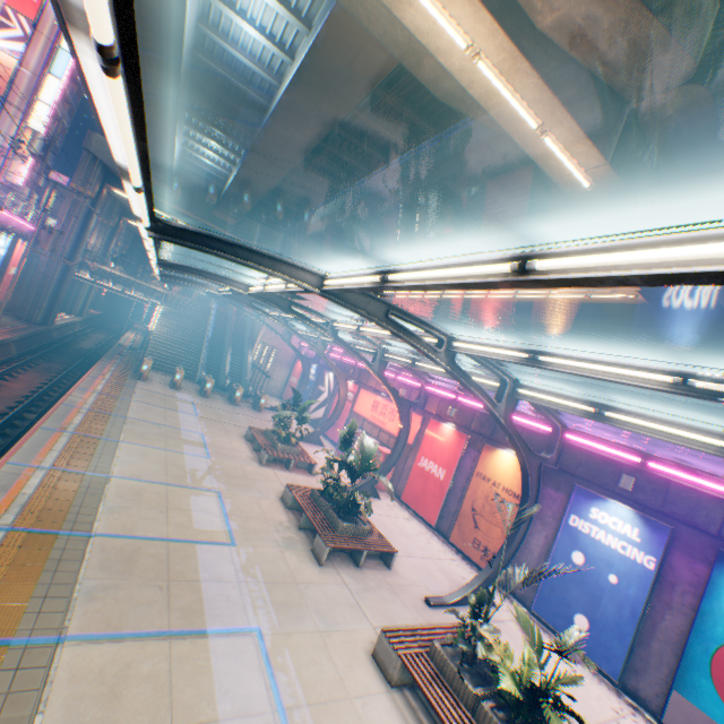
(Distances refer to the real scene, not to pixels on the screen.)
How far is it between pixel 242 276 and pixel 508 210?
5942cm

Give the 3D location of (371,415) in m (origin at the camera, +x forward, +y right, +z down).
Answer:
(22.41, 0.60, 3.33)

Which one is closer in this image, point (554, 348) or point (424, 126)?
point (424, 126)

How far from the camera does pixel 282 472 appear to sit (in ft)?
53.6

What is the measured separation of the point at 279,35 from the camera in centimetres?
1251

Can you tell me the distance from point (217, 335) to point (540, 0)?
33.9 metres

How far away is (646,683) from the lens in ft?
30.1

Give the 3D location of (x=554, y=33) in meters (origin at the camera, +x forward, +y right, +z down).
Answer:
(7.15, 3.81, -6.49)

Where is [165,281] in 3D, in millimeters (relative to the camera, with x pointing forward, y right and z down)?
(24375, -13216, -5446)

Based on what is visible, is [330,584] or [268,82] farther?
[268,82]

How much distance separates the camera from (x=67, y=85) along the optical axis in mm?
49188

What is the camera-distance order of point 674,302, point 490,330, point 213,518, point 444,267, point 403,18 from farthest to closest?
point 490,330
point 674,302
point 213,518
point 403,18
point 444,267

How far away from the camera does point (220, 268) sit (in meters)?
66.1

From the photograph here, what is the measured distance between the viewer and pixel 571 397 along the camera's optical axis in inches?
354

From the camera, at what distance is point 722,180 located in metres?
9.13

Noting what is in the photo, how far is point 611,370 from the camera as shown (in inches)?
225

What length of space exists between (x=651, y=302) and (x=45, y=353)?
3595cm

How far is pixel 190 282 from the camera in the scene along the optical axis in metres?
18.8

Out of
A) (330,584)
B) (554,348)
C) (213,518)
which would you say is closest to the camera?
(330,584)

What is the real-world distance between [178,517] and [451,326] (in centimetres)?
4527

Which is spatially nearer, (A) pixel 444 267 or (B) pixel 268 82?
(A) pixel 444 267

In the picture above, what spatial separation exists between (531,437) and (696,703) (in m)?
7.49

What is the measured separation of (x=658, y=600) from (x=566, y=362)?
815cm
